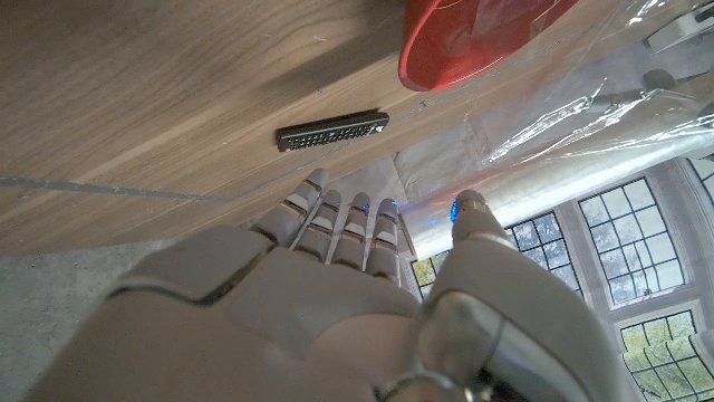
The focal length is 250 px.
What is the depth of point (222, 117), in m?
0.251
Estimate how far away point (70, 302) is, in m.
0.392
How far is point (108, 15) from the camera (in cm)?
13.2
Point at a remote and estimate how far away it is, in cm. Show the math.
Pixel: (333, 132)
Endpoints: (275, 141), (388, 118)
Span in the image = √((388 - 275)² + (141 - 118)²) = 115 px
True span ≈ 16.8 cm
Distance from the camera = focal length · true span / span in the image = 250 · 16.8 / 115 = 36.5 cm
